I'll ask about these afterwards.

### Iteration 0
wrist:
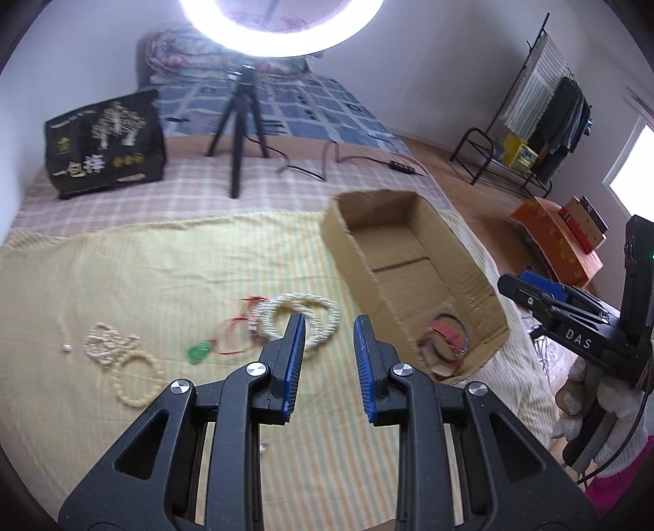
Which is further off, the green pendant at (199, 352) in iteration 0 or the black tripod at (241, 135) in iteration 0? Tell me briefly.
the black tripod
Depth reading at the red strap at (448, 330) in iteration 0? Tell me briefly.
That's 0.300 m.

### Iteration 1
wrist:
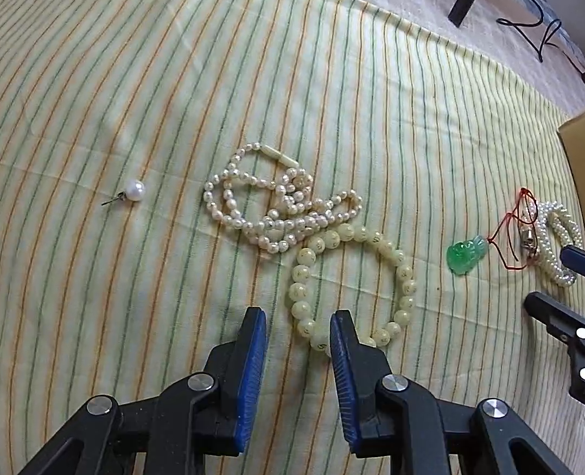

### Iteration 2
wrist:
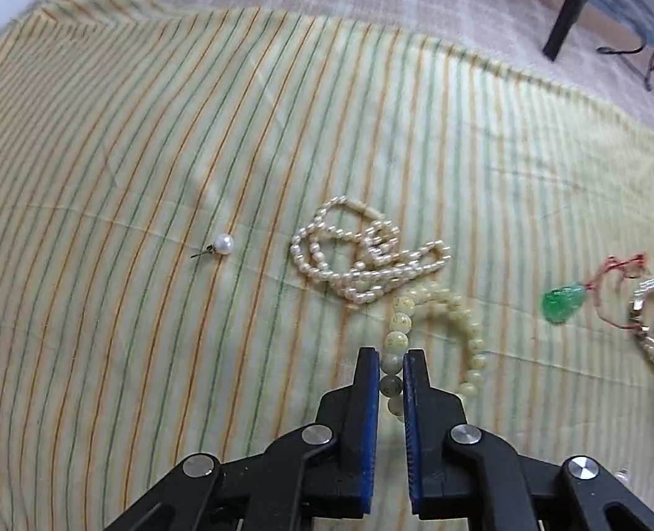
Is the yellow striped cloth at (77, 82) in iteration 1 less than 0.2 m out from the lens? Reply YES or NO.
YES
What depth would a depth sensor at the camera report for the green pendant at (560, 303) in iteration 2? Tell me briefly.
I'd estimate 0.168 m.
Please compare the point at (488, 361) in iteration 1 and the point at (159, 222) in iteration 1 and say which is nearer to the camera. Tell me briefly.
It's the point at (159, 222) in iteration 1.
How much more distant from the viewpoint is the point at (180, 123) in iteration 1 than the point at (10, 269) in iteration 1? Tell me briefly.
The gap is 0.036 m.
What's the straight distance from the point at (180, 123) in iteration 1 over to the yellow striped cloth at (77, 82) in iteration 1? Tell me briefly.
Best guess: 0.060 m.
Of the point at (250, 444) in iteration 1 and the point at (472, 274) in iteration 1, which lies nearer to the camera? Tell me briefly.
The point at (250, 444) in iteration 1, it seems.
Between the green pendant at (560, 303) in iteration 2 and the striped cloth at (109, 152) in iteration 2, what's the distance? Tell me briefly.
Estimated: 0.240 m.
